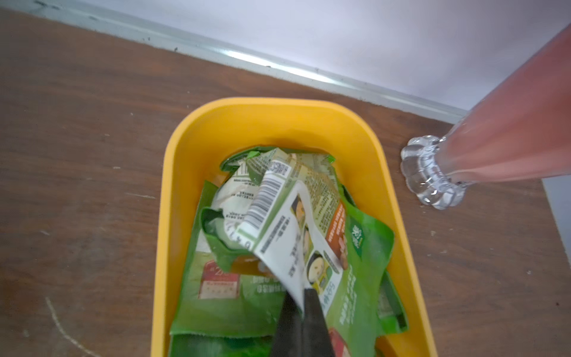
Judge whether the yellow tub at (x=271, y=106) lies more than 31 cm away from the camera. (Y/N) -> N.
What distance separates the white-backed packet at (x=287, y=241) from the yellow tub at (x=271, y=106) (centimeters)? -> 10.7
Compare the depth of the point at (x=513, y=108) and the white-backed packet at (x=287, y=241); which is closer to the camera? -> white-backed packet at (x=287, y=241)
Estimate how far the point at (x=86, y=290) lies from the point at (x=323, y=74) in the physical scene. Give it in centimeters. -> 32.7
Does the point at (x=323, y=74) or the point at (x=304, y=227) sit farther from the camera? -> point at (x=323, y=74)
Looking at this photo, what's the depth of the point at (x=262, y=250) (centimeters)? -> 8.1
